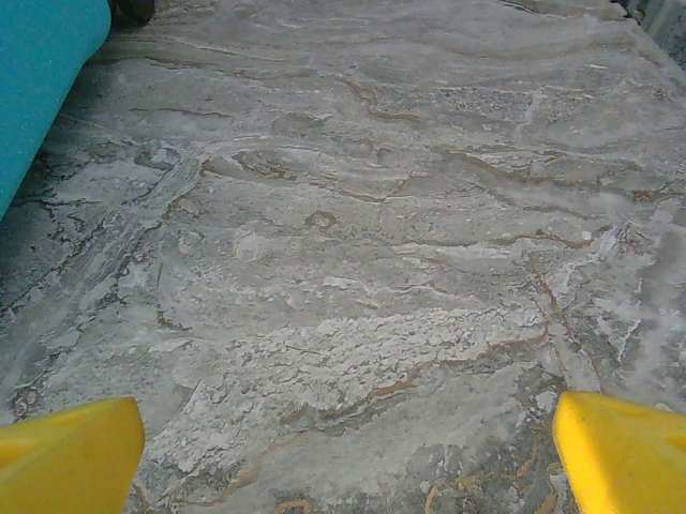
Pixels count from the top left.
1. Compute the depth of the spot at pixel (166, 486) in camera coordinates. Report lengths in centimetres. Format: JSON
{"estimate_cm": 13.5}
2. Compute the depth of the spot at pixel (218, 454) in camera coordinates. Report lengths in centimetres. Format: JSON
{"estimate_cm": 14.0}
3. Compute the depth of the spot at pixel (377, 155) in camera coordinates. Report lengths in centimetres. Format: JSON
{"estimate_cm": 22.9}
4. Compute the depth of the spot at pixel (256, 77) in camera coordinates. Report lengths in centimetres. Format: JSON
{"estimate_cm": 27.8}
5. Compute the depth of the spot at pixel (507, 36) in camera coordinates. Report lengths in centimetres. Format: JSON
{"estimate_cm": 30.6}
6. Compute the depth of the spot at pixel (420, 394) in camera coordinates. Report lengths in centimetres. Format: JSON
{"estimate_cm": 15.1}
